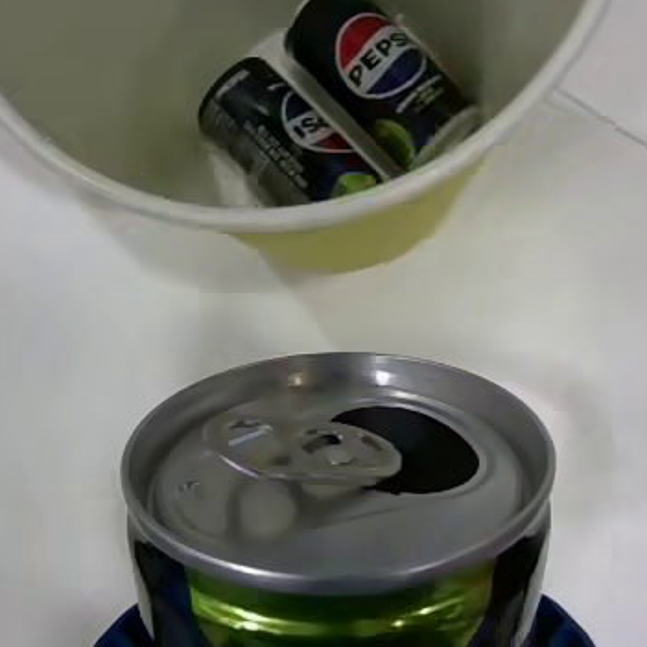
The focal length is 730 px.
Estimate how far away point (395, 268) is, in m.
0.419
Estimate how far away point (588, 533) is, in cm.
39.8
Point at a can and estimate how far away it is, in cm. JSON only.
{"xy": [373, 67], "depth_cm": 36.4}
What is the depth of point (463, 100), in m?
0.372
